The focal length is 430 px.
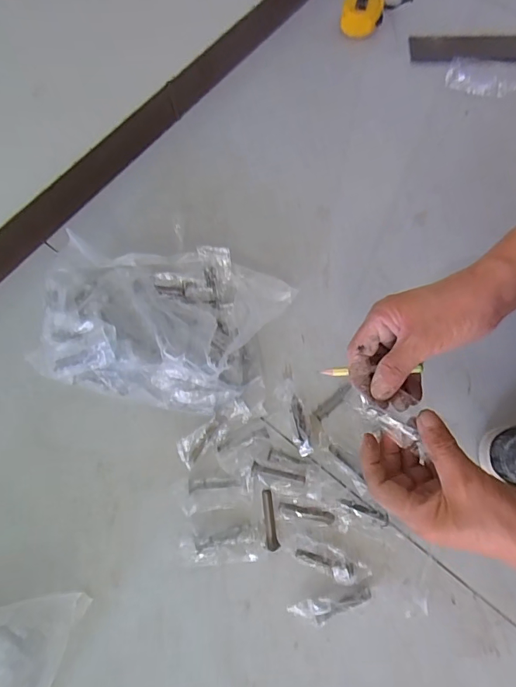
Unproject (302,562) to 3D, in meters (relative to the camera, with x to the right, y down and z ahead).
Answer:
(0.046, 0.227, 0.447)

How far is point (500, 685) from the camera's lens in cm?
41.8

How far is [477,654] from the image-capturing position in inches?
16.81

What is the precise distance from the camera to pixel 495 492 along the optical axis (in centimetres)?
30.0

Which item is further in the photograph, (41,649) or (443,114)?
(443,114)

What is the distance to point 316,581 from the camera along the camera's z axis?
0.446 metres

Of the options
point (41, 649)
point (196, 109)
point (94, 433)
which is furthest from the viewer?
point (196, 109)

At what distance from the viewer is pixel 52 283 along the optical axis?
1.680 feet

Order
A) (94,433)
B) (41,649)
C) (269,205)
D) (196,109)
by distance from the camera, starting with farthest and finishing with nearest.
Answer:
(196,109) > (269,205) > (94,433) > (41,649)

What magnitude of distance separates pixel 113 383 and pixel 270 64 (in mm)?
586

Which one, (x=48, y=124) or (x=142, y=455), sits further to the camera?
(x=48, y=124)

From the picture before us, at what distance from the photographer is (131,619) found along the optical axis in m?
0.445

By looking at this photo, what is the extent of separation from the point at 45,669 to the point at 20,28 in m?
0.745

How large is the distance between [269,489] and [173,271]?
0.943 feet

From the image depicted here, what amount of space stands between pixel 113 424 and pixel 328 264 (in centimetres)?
34.1

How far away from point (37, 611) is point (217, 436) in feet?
0.799

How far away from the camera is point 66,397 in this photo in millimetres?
529

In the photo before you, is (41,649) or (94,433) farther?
(94,433)

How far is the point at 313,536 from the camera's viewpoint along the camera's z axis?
0.464 metres

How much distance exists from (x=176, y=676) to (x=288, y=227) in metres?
0.536

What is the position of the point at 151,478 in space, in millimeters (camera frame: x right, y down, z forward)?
(-122, 155, 492)

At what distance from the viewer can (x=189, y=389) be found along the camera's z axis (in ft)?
1.561

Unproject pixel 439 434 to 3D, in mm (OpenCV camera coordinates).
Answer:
(140, 70, 329)
